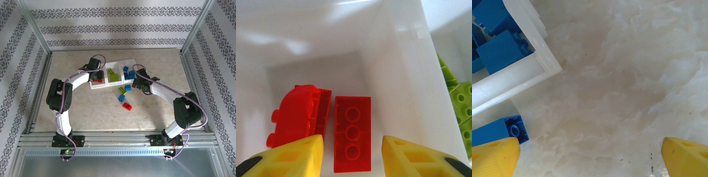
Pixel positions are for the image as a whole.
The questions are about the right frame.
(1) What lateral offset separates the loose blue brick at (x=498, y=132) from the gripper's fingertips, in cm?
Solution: 9 cm to the left
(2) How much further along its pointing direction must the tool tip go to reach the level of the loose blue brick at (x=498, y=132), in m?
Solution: roughly 0.04 m
